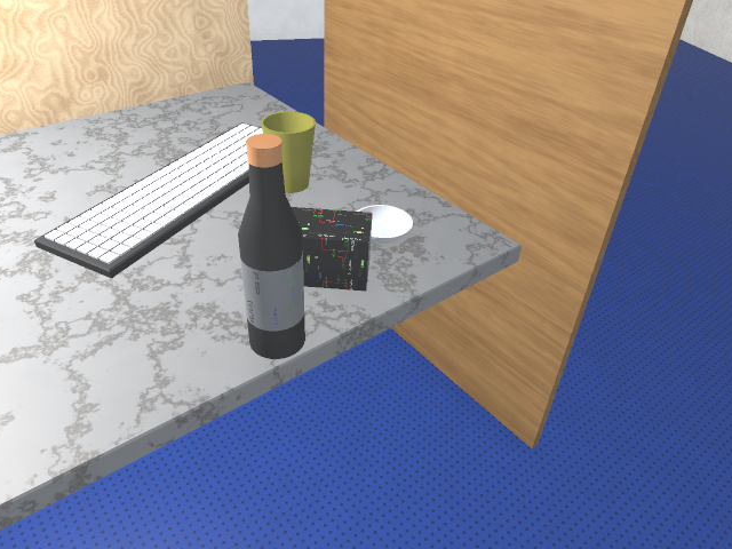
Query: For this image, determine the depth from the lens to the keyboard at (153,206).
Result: Around 32.1 inches
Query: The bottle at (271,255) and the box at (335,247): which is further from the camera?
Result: The box
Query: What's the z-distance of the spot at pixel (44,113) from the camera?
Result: Around 40.8 inches
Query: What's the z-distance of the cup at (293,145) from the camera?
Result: Around 33.0 inches
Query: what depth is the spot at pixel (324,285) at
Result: Around 28.0 inches
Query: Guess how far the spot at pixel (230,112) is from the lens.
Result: Around 44.3 inches
